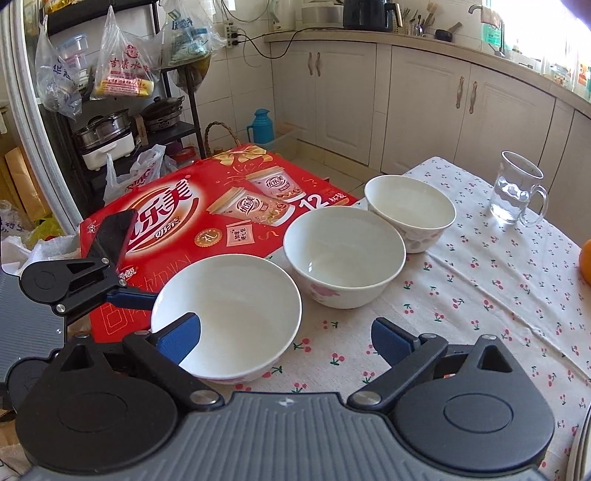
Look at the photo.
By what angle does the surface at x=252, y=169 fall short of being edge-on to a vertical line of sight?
87 degrees

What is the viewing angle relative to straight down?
48 degrees

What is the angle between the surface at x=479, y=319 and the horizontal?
0 degrees

